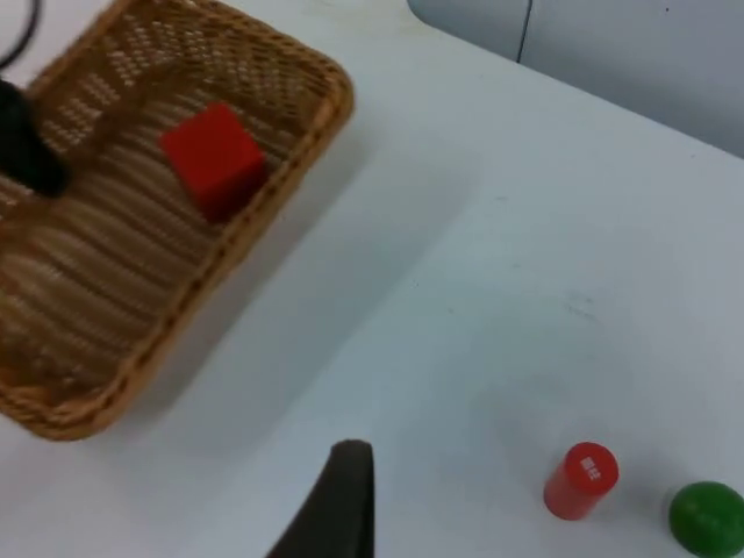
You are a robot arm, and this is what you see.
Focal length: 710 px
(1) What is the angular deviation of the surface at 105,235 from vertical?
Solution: 89 deg.
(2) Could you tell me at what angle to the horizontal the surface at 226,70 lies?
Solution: 84 deg.
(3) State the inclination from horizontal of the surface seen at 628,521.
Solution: 0 deg.
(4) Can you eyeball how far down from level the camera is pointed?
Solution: 58 deg.
